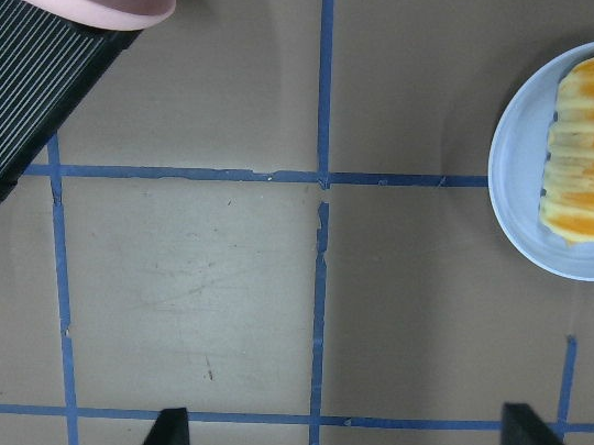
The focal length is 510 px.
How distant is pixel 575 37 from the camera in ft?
1.394

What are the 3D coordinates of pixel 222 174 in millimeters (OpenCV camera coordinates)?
(-66, -43, 453)

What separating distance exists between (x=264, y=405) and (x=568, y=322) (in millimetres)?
297

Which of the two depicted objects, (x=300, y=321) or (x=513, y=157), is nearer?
(x=513, y=157)

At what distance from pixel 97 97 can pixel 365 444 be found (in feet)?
1.342

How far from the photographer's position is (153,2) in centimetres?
35.0

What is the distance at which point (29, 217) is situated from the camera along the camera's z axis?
463mm

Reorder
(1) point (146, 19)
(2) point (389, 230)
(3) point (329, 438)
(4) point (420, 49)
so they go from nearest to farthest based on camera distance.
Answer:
(1) point (146, 19) < (4) point (420, 49) < (2) point (389, 230) < (3) point (329, 438)

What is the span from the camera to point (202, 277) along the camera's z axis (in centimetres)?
47.1

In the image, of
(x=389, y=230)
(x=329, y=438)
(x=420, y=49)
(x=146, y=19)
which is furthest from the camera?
(x=329, y=438)

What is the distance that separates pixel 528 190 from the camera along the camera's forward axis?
0.442 metres

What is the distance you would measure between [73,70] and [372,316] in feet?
1.091

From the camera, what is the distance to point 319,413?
0.493m

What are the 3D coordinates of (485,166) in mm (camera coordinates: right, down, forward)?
(165, -49, 446)

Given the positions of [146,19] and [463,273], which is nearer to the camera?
[146,19]

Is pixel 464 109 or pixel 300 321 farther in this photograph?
pixel 300 321

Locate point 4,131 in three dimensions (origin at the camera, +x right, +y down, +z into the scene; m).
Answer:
(-0.240, -0.075, 0.423)

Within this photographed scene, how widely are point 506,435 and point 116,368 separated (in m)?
0.428

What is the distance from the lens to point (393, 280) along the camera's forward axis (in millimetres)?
467

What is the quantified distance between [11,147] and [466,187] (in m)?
0.388

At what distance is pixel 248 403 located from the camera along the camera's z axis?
19.40 inches

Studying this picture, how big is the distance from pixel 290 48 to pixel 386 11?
84 millimetres

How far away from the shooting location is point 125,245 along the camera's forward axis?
1.531 ft
